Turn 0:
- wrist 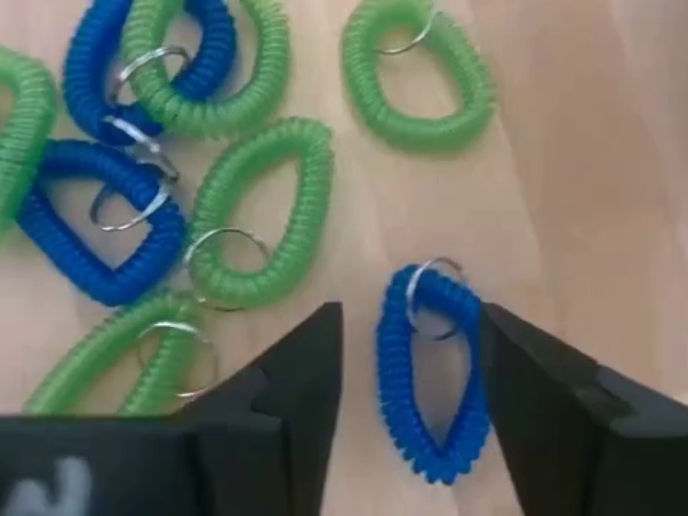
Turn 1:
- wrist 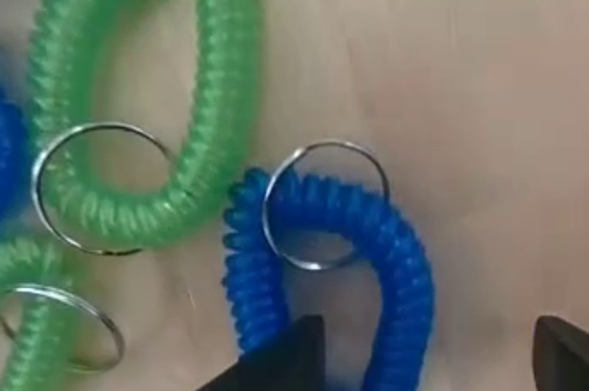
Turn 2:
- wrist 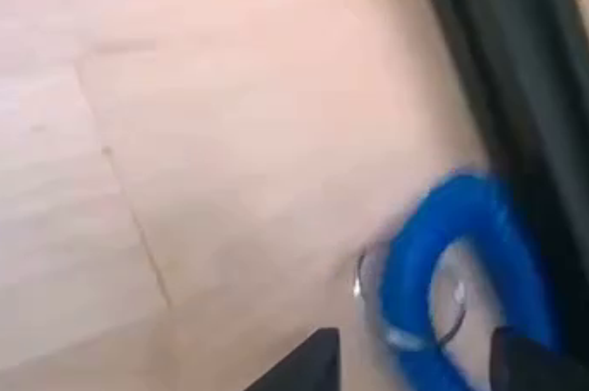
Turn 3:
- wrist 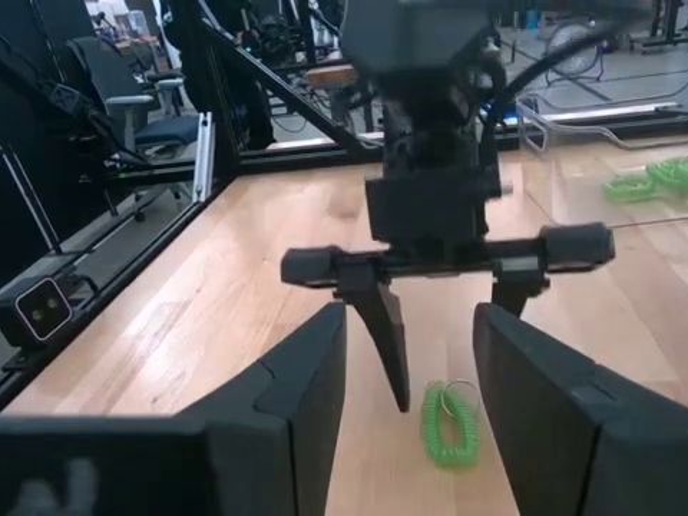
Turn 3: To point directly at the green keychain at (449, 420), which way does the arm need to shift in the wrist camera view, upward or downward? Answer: Down from the camera's view.
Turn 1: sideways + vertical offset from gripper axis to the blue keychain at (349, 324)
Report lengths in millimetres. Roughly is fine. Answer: Slide 16 millimetres to the left and 5 millimetres up.
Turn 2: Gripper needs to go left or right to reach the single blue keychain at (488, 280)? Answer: Right, that's it.
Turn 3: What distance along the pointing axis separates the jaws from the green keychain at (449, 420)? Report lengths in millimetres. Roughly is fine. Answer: Approx. 134 millimetres.
